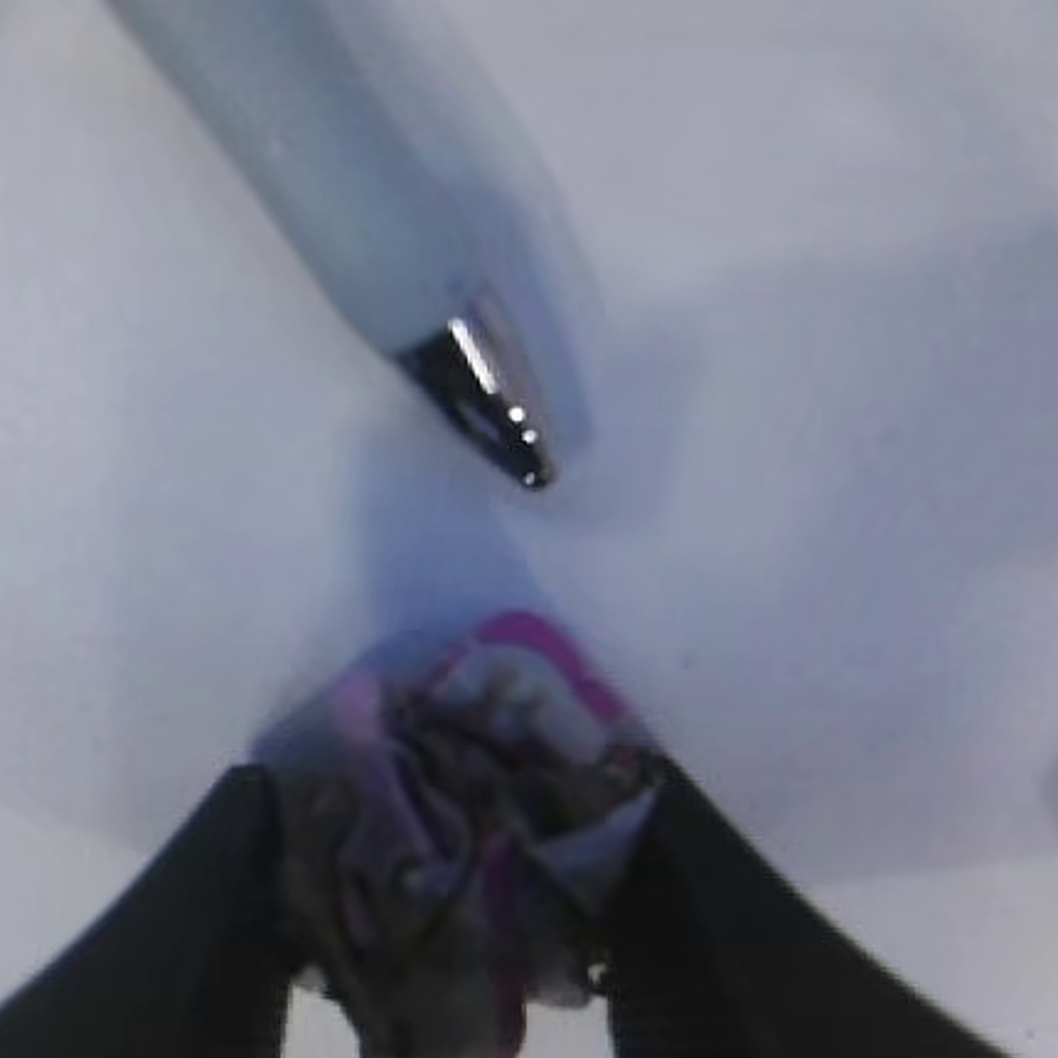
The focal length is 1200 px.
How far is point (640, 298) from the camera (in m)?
0.09
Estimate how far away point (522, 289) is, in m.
0.09
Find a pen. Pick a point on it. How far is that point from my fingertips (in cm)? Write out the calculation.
Where the fingertips would meet: at (440, 797), depth ≈ 12.1 cm
Pen: at (269, 75), depth ≈ 8.0 cm
Ahead = object depth - fingertip depth = 8.0 - 12.1 = -4.1 cm
Right of the fingertips ≈ -1.1 cm
Down from the fingertips ≈ -5.6 cm
Straight-line distance = sqrt(ahead^2 + right^2 + down^2) = sqrt((-4.1)^2 + (-1.1)^2 + (-5.6)^2) = 7.0 cm
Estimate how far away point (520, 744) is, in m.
0.11
